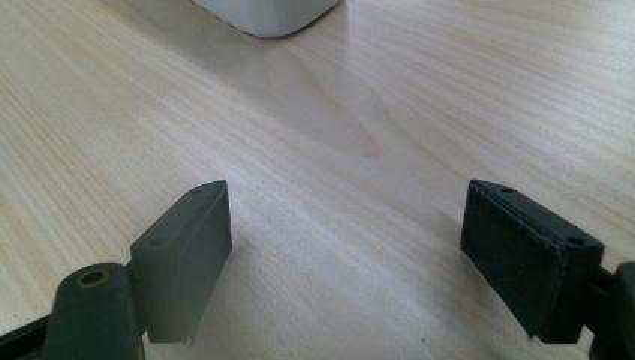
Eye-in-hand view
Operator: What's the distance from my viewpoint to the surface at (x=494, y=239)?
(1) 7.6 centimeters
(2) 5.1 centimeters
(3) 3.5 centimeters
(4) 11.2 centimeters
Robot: 1
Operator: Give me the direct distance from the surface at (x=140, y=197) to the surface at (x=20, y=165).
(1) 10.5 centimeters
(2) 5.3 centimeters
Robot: 2
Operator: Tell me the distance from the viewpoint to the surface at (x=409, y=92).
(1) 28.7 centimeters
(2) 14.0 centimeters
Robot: 2
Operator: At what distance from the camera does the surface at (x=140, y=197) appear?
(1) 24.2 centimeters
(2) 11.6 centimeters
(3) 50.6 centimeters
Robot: 2
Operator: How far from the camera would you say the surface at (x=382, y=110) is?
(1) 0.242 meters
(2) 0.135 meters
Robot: 2
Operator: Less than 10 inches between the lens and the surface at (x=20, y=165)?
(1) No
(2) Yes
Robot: 2
